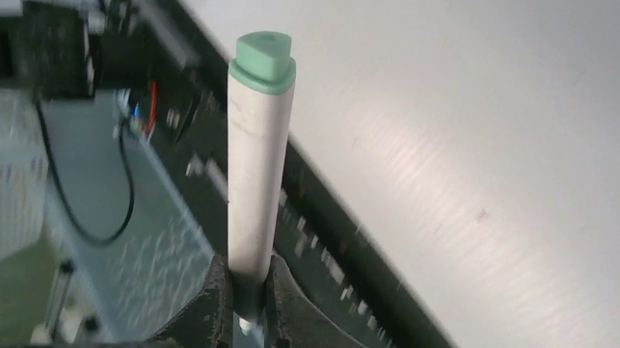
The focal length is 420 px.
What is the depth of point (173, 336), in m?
0.079
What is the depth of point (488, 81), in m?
0.221
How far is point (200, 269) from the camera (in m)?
0.456
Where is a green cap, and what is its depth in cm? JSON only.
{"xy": [263, 66], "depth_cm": 7.2}
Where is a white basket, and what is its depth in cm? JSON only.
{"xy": [5, 180], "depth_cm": 69.3}
